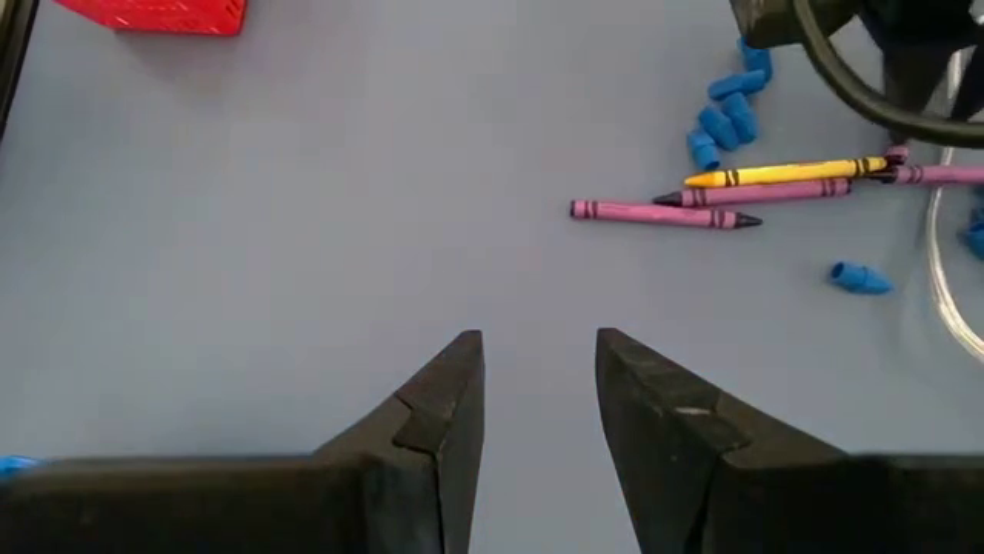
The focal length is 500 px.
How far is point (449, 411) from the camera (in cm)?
6.8
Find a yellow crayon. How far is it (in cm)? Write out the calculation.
Location: (846, 168)
Edge pixels: (684, 181), (885, 165)
Size in pixels = √((885 − 684)² + (181 − 165)²) = 202 px
Real size ≈ 9.2 cm
Distance from the camera = focal length × real size / size in pixels = 500 × 9.2 / 202 = 22.8 cm
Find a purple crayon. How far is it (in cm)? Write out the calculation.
Location: (586, 208)
Edge pixels: (570, 208), (762, 222)
Size in pixels = √((762 − 570)² + (222 − 208)²) = 193 px
Real size ≈ 9.2 cm
Distance from the camera = focal length × real size / size in pixels = 500 × 9.2 / 193 = 23.8 cm
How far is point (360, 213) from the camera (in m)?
0.269
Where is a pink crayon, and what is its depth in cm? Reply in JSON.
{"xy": [903, 174], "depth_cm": 22.4}
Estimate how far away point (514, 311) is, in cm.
24.9
